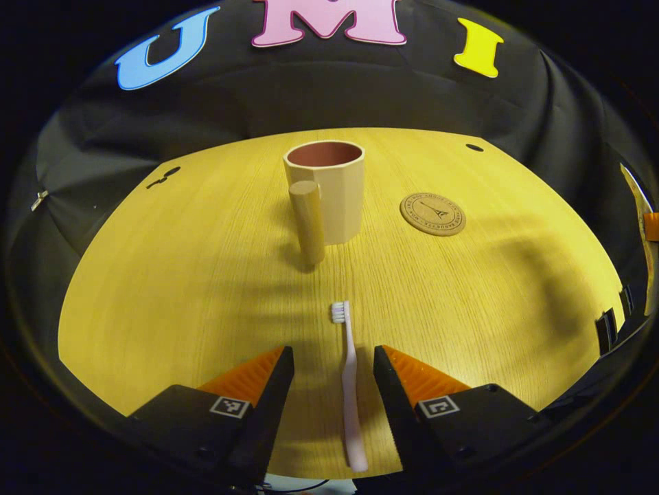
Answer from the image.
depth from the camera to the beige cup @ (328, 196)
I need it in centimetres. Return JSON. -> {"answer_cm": 18.7}
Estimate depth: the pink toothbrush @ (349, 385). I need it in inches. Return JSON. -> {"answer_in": 5.3}
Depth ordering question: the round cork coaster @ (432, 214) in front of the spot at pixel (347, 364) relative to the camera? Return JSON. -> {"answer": false}
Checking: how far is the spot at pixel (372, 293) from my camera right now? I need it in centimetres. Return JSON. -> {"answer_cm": 19.4}
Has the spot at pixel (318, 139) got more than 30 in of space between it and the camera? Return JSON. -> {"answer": false}
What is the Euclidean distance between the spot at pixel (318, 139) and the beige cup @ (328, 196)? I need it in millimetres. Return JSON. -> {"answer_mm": 378}
